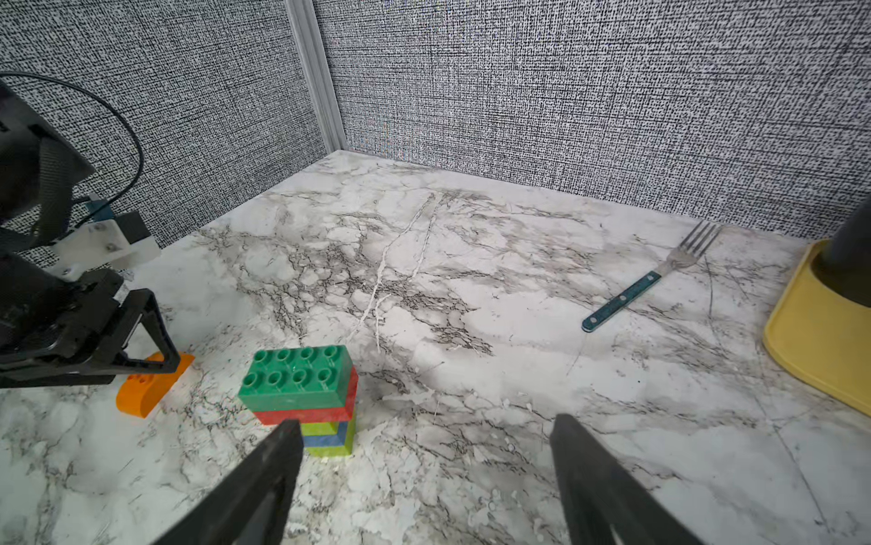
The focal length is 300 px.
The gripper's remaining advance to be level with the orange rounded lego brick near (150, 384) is 6.0 in.
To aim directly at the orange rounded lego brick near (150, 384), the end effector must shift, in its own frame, down.
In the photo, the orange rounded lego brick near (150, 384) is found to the left of the gripper.
